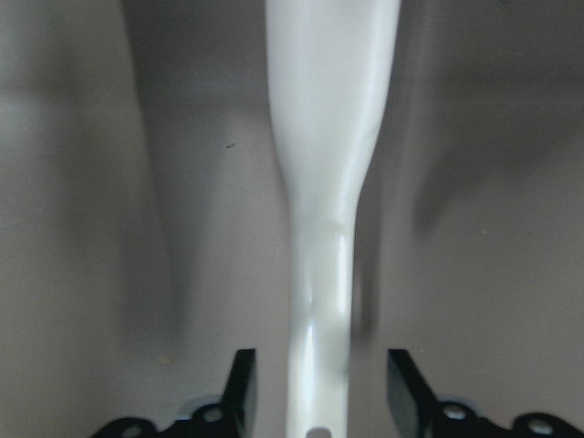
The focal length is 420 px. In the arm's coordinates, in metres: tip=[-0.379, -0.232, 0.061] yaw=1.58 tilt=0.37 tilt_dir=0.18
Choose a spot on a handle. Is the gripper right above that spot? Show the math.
Handle: pixel (318, 227)
Going straight down, the gripper lands at: (325, 363)
Gap right in the picture ≈ -0.003 m
Gap up in the picture ≈ 0.054 m
Picture right, in the arm's axes = (cos(yaw), sin(yaw)) = (cos(1.58), sin(1.58)) = (-0.009, 1.000)
Picture up, in the arm's axes = (-sin(yaw), cos(yaw)) = (-1.000, -0.009)
Move = gap right × picture right + gap up × picture up = -0.003 × (-0.009, 1.000) + 0.054 × (-1.000, -0.009) = (-0.054, -0.003) m
Goal = tip + move = (-0.379, -0.232) + (-0.054, -0.003) = (-0.433, -0.235) m
Length of the move = √((-0.054)² + (-0.003)²) = 0.054 m
Lined up (within 0.02 m)? 0.054 ≥ 0.02, so no
